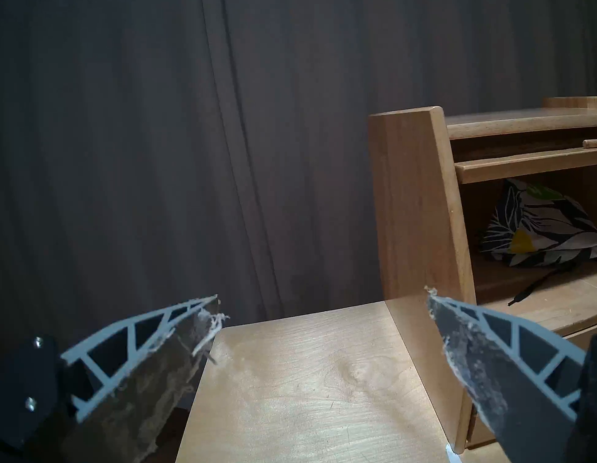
Tell which is farther away: the point at (533, 147) or the point at (444, 81).
Options: the point at (533, 147) | the point at (444, 81)
the point at (444, 81)
What's the camera's distance to the point at (322, 403)?
Options: 25.8 centimeters | 43.5 centimeters
43.5 centimeters
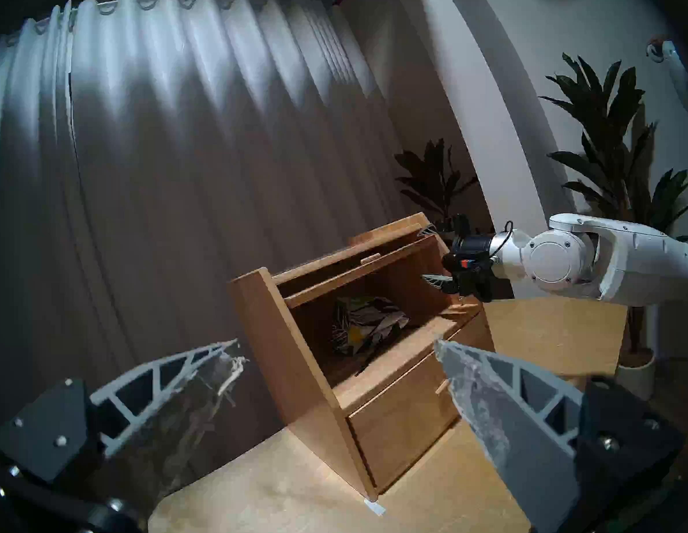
Tell which is farther away: the point at (426, 478) or the point at (401, 345).
Options: the point at (401, 345) | the point at (426, 478)
the point at (401, 345)
What's the camera's distance to the point at (366, 197)?
Options: 171.2 centimeters | 82.8 centimeters | 119.1 centimeters | 246.0 centimeters
171.2 centimeters
